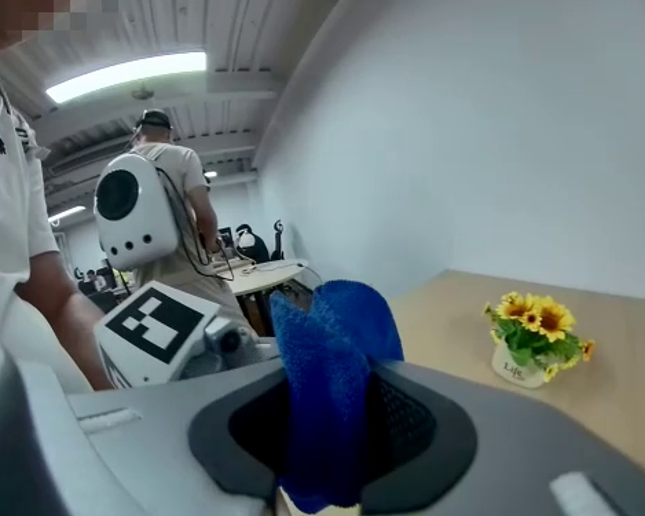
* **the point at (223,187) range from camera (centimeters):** 459
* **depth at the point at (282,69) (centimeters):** 189
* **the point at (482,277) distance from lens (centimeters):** 73
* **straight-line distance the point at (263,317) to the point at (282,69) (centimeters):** 264
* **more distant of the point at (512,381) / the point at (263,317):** point at (263,317)
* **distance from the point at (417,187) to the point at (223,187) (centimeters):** 478
